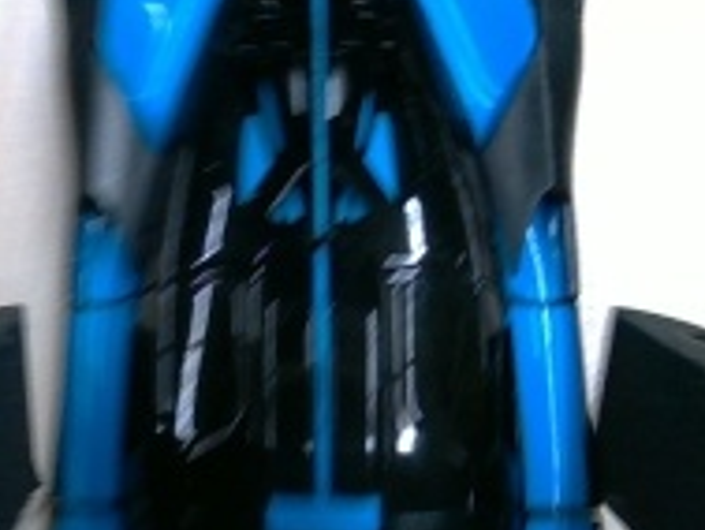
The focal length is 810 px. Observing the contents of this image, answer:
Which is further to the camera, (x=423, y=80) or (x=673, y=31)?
(x=673, y=31)

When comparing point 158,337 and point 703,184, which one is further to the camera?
point 703,184

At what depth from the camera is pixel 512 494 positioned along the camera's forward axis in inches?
3.44

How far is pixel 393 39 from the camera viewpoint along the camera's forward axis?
0.279 ft

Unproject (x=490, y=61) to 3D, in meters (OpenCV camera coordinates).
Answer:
(0.014, -0.020, 0.085)

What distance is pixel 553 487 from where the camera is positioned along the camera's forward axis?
0.091 meters

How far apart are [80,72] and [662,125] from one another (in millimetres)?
88

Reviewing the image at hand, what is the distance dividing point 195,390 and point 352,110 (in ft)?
0.106

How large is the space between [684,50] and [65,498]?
112 mm

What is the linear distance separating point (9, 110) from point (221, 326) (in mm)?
67

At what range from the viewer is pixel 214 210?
0.268ft

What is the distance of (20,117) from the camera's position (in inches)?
4.80

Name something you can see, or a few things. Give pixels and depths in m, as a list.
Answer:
- car [318, 375]: 0.077 m

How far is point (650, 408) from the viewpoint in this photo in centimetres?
8.6

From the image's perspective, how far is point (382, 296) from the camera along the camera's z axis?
79 mm

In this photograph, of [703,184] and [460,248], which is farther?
[703,184]

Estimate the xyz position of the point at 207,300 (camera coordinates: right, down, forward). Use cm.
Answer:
(-1.5, 0.4, 8.0)

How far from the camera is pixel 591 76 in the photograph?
13.1 centimetres
